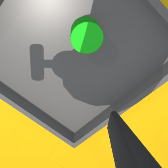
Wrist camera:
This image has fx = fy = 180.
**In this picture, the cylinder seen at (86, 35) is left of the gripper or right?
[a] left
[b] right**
b

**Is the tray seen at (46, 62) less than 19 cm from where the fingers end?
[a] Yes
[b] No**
a

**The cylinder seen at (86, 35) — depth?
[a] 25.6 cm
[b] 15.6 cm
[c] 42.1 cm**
b

